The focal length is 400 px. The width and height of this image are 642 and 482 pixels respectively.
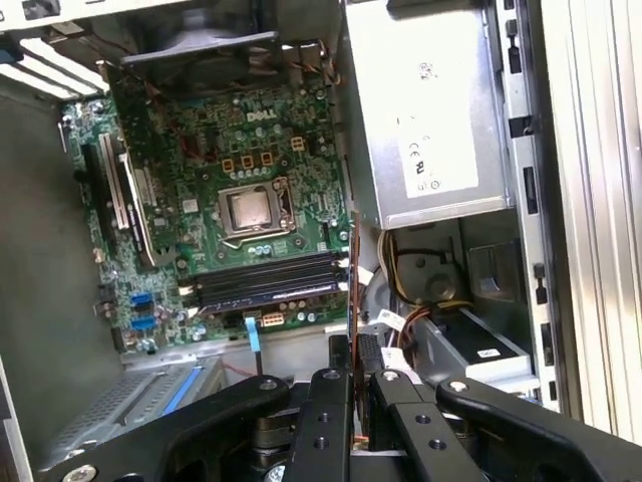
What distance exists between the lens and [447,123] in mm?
229

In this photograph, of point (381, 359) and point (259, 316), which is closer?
point (381, 359)

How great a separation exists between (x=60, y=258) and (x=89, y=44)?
0.18m

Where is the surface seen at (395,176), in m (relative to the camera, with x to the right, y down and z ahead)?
(0.043, -0.040, 0.232)

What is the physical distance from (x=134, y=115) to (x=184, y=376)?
0.23 m

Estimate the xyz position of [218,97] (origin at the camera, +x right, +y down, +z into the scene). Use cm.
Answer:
(-9.6, -13.6, 36.5)

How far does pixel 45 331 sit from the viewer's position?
30.2 centimetres

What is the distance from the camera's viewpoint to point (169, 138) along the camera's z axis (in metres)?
0.37

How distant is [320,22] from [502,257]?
7.74 inches

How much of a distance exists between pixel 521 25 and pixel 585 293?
15.4 centimetres

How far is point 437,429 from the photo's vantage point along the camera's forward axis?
88 mm

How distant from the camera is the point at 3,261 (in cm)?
27.4

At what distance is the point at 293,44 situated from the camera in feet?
1.00

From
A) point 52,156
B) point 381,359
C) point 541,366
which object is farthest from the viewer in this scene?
point 52,156

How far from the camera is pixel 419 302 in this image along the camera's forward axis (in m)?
0.37

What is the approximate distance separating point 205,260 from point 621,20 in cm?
34.6

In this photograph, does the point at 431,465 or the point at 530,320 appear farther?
the point at 530,320

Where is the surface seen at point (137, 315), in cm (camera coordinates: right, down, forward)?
(-17.9, 6.9, 38.5)

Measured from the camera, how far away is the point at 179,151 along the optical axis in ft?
1.21

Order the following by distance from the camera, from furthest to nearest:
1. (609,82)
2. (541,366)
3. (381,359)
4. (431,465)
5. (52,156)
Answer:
(52,156) → (541,366) → (609,82) → (381,359) → (431,465)

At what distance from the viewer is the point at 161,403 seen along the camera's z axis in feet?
1.02

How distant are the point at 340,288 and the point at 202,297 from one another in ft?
0.43

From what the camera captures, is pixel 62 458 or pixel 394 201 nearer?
pixel 394 201
